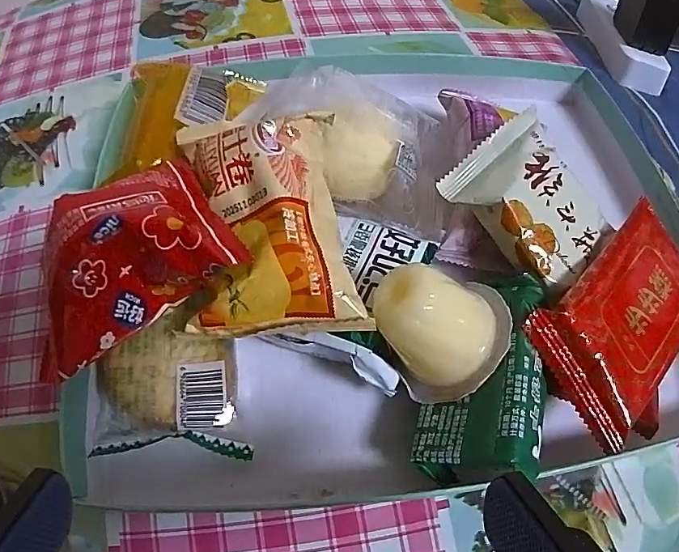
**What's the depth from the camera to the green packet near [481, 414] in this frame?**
Around 6.0 in.

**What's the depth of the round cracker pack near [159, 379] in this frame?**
Around 6.6 in.

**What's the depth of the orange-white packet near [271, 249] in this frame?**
Around 6.1 in.

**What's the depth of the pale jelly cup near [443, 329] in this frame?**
Around 6.1 in.

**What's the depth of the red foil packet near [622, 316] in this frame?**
Around 6.6 in.

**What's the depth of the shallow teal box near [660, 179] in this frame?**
Around 9.0 in.

